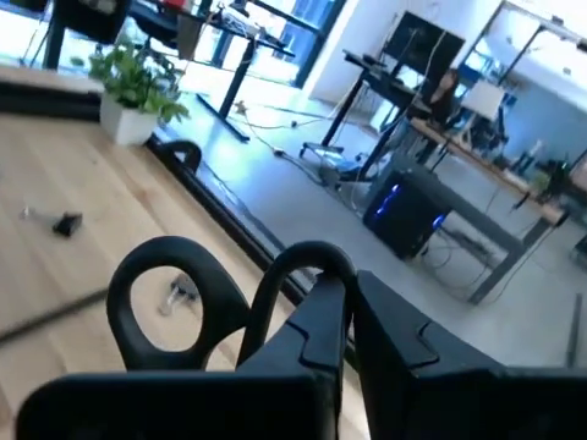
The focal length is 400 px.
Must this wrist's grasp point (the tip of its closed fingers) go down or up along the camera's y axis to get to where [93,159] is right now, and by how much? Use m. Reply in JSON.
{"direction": "up", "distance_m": 0.109}

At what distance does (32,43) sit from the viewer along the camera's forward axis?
2710 millimetres

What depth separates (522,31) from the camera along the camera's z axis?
3860mm

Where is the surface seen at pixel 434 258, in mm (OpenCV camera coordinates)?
(1174, 321, 3251)

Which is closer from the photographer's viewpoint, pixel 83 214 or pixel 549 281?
pixel 83 214

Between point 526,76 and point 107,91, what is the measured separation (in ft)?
14.564

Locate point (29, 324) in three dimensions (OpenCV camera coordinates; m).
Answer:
(-0.230, 0.092, 0.355)

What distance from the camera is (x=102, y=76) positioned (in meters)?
0.603

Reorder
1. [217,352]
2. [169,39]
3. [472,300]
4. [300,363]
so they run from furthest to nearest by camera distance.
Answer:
[169,39]
[472,300]
[217,352]
[300,363]

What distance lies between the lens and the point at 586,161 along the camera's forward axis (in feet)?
13.027

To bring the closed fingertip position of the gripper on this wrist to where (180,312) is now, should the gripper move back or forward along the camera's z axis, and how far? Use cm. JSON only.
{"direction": "forward", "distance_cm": 33.6}

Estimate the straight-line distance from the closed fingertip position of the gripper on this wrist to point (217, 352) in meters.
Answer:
0.348

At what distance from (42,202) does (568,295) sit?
4.917 meters

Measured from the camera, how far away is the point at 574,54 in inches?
146.76

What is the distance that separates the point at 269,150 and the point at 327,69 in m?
2.580

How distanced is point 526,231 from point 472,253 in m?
0.426

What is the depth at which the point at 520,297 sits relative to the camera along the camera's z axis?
3.393 m

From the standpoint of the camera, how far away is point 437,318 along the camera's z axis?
8.316ft

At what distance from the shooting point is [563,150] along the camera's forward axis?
3.939 metres

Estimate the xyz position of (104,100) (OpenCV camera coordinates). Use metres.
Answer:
(-0.304, -0.192, 0.651)

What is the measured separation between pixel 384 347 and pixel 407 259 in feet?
10.382

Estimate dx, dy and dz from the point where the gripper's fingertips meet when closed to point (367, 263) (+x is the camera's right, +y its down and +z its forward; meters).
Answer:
(0.501, 0.284, 2.639)

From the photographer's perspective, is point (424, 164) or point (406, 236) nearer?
point (406, 236)

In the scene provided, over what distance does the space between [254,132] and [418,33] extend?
167.0 cm

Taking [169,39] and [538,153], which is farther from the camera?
[538,153]

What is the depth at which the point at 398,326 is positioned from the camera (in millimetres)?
72

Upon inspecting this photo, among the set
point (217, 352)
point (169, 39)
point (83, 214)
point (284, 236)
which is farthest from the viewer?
point (169, 39)
